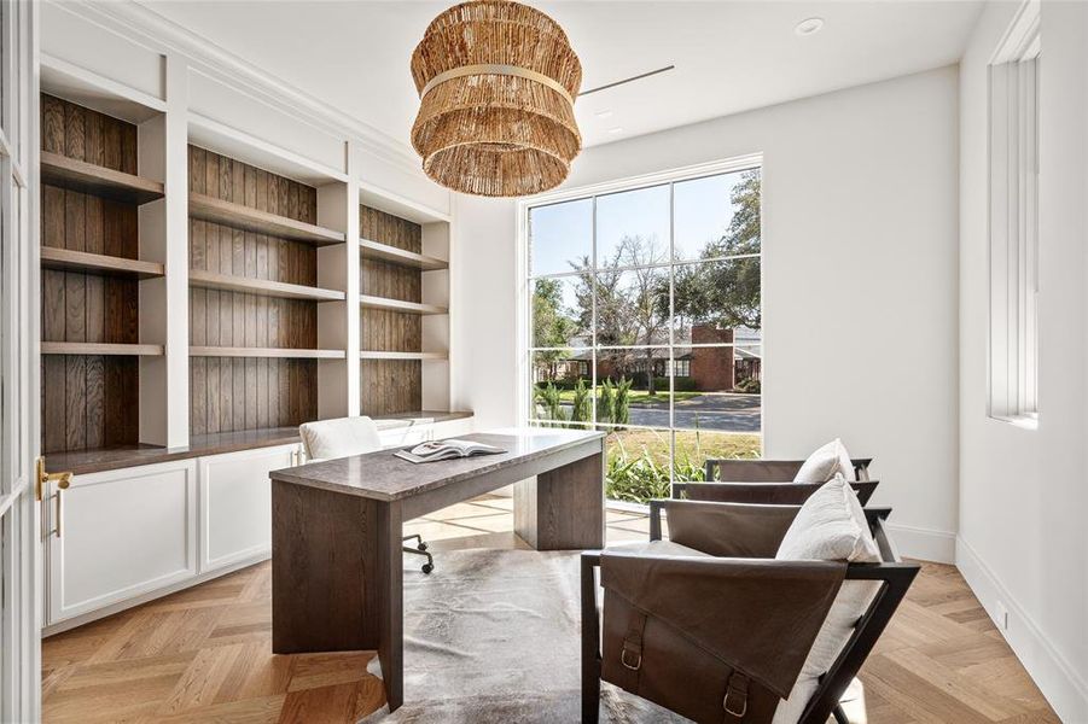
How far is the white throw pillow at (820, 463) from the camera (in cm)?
224.6
